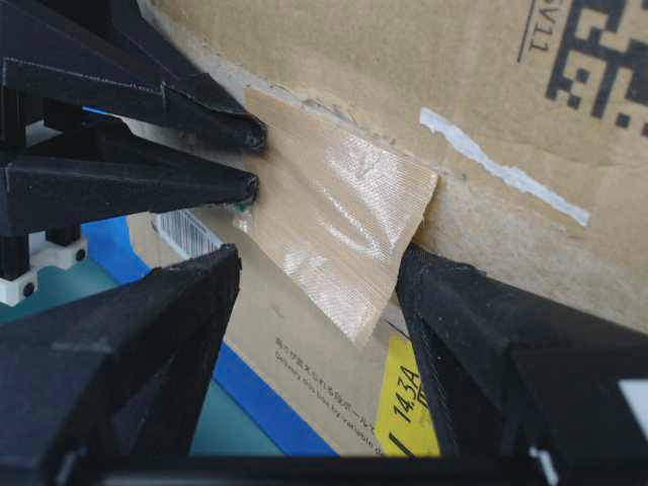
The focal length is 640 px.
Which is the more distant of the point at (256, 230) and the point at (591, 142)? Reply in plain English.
Of the two, the point at (256, 230) and the point at (591, 142), the farther is the point at (256, 230).
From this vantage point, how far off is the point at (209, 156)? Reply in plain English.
In this image, the depth of the point at (209, 156) is roughly 17.8cm.
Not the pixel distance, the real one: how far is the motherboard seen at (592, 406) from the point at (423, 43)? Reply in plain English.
I can't find the motherboard in this picture.
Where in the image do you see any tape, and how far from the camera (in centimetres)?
(334, 213), 14.5cm
